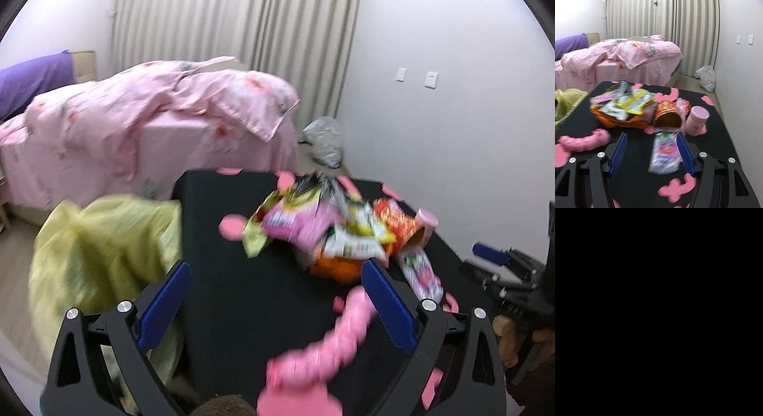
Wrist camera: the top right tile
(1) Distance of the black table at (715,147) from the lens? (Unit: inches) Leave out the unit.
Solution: 9.4
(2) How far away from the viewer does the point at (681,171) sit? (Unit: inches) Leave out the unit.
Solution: 7.0
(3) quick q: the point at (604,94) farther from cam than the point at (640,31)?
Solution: Nope.
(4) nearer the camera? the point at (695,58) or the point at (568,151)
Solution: point at (568,151)
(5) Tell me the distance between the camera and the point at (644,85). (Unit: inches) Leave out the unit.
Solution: 18.3
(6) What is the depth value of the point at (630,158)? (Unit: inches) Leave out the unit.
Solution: 7.5
